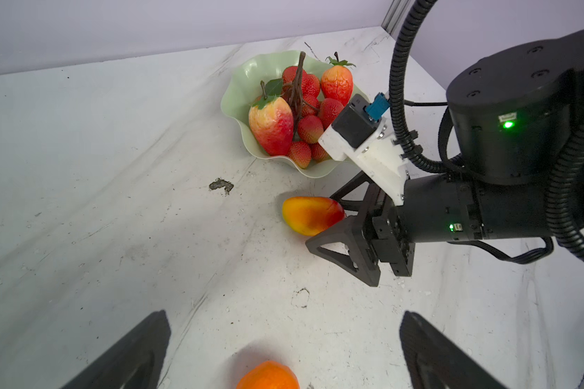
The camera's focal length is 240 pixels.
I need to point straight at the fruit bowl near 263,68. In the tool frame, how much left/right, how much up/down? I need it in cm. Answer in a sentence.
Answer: It's 3.4 cm left and 8.5 cm up in the gripper's frame.
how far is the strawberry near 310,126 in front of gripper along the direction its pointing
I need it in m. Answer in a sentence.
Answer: Counting only the direction the gripper points, the strawberry near 310,126 is ahead of the jaw tips by 0.262 m.
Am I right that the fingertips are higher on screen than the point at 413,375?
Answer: Yes.
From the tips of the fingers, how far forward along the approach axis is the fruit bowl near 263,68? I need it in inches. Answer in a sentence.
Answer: Measured along the approach axis, the fingertips are short of the fruit bowl near 263,68 by 14.1 in.
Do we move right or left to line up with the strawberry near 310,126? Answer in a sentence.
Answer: For alignment with the strawberry near 310,126, the direction of travel is right.
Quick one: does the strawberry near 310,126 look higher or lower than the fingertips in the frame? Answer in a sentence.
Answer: In the frame, the strawberry near 310,126 appears higher than the fingertips.
